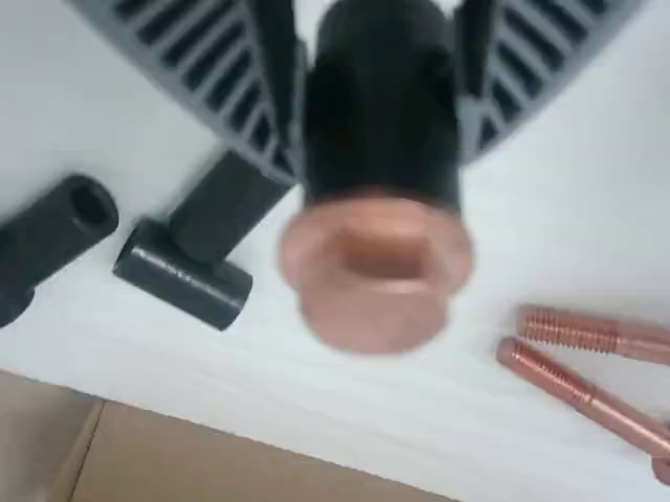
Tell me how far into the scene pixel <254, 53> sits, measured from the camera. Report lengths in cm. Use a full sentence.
From the viewpoint of this photo, pixel <254, 53> is 10.5 centimeters away.
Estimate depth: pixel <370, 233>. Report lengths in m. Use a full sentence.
The range from the camera to pixel <370, 233> is 0.099 meters.
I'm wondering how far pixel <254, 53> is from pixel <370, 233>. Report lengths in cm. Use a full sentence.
The distance from pixel <370, 233> to pixel <254, 53> is 4.7 centimeters.
